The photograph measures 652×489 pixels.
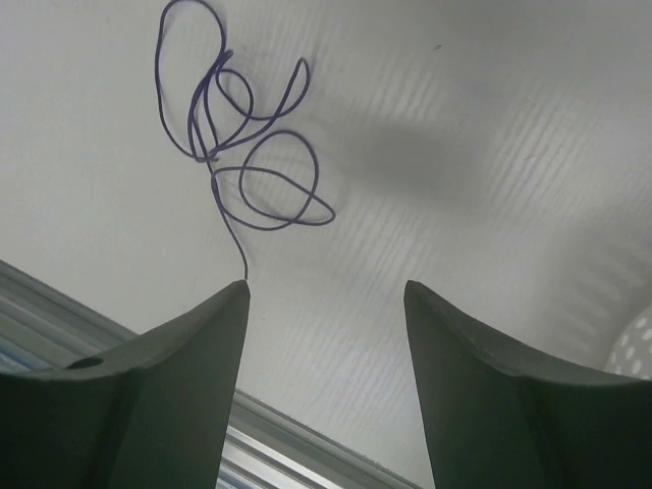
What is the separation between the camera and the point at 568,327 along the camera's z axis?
0.692 ft

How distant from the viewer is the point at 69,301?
319mm

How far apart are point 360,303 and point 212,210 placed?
0.109m

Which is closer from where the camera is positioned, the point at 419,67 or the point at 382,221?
the point at 419,67

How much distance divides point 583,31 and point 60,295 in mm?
382

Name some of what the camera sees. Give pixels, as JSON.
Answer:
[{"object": "cables", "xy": [239, 132]}]

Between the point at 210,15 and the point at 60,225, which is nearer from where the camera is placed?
the point at 210,15

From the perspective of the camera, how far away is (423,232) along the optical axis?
0.216 meters

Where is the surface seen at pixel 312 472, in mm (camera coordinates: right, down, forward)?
(-12, 173, 307)

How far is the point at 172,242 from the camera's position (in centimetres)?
26.7

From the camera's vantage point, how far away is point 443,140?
197 millimetres

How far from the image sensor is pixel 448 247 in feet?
0.704

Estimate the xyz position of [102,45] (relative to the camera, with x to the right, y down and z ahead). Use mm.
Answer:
(-132, -120, 231)

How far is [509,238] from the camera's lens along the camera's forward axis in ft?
0.669

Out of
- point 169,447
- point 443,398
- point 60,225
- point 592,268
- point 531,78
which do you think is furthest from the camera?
point 60,225

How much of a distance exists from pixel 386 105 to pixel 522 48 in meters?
0.064

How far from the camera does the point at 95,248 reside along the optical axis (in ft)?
0.950

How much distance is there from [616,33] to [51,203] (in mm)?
348
